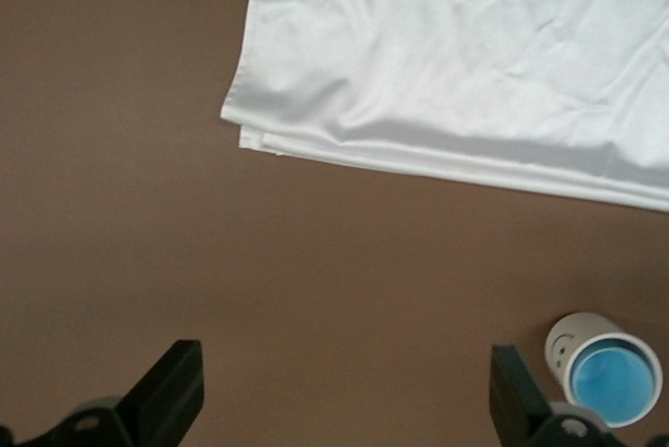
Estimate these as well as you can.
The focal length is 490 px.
estimated depth of the cup at 608,372: 475mm
sideways and up-down fingertip shift to the cup at 608,372: Right: 235mm; down: 151mm
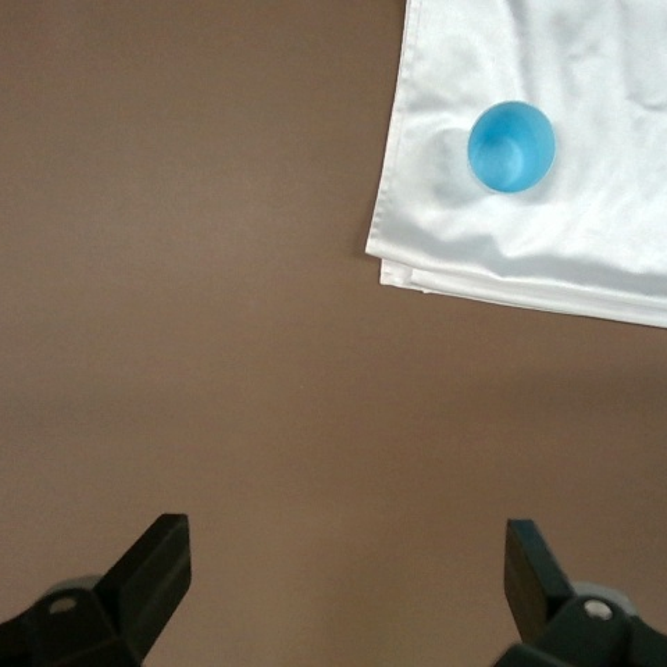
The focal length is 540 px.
estimated depth of the blue cup at 512,146: 499mm
sideways and up-down fingertip shift to the blue cup at 512,146: Right: 130mm; up: 211mm
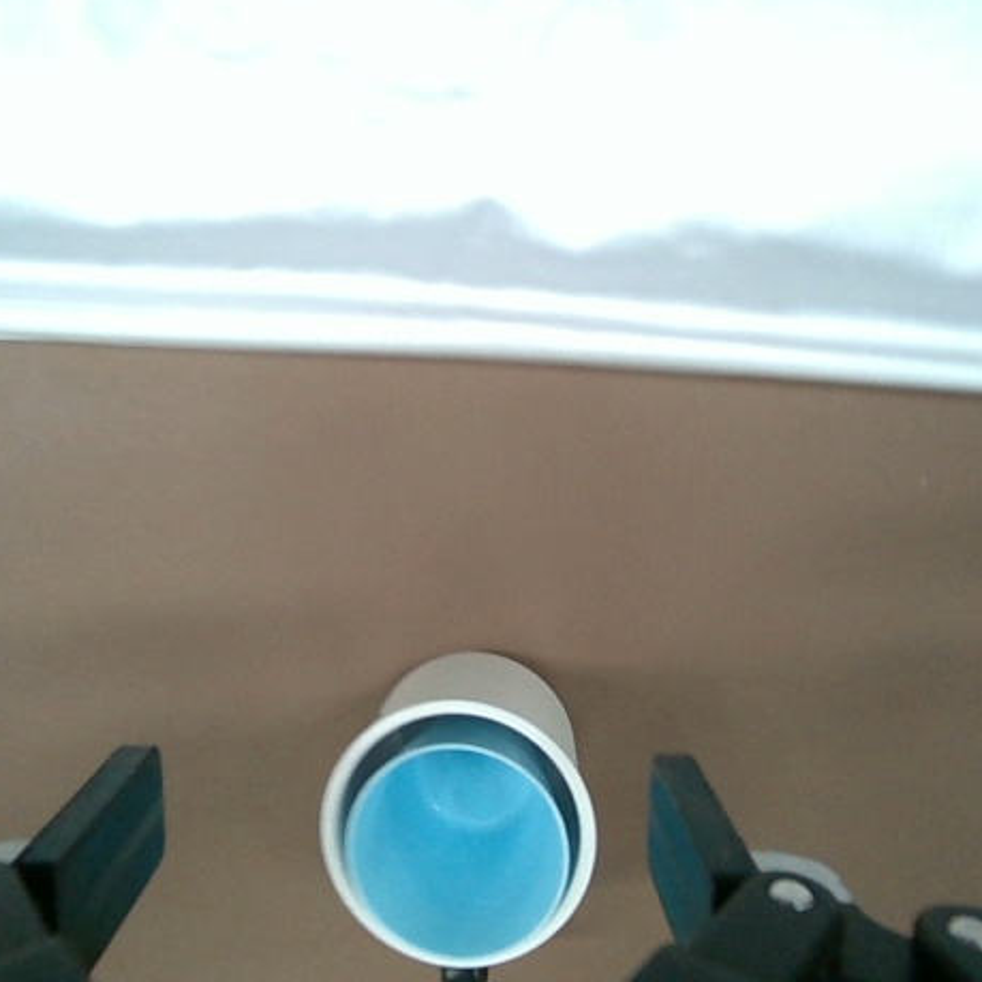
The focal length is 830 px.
estimated depth of the cup at 422,876: 286mm
